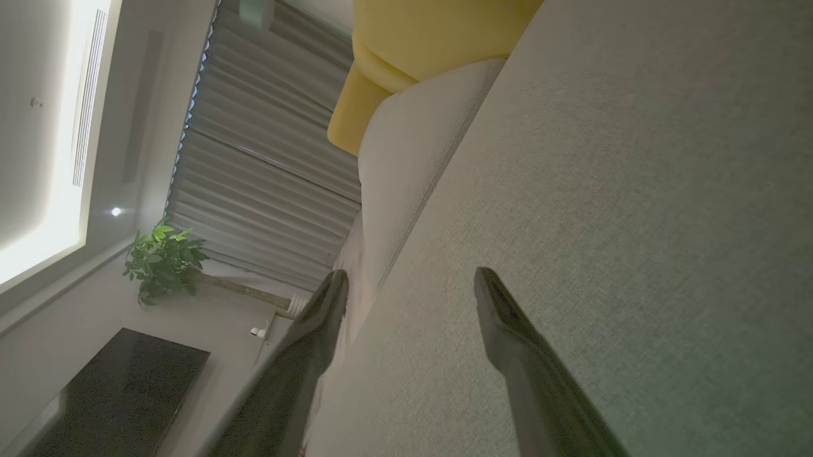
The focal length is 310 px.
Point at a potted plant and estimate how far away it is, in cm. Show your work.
Position in the image: (162, 260)
Endpoints: (149, 233), (183, 292)
Apparent span = sqrt((183 - 149)^2 + (292 - 233)^2) = 68 px
Physical span ≈ 66.0 cm
Distance from the camera = focal length * physical span / apparent span = 310 * 66.0 / 68 = 300.9 cm
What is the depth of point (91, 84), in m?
2.261
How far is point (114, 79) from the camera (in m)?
2.467
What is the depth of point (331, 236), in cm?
405.4
